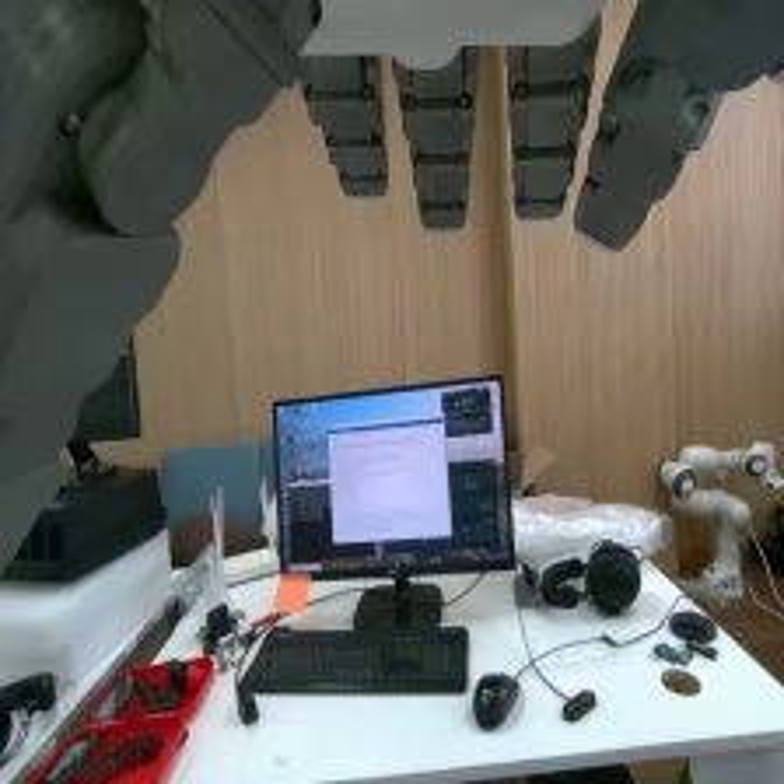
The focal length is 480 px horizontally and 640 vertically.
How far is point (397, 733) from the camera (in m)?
0.785
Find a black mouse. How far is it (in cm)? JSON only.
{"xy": [495, 694], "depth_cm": 79.0}
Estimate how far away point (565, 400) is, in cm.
251.1
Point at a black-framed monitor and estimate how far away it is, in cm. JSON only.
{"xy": [400, 484], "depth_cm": 108.3}
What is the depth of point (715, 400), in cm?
260.4
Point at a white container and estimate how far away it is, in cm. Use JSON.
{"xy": [68, 631], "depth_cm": 98.6}
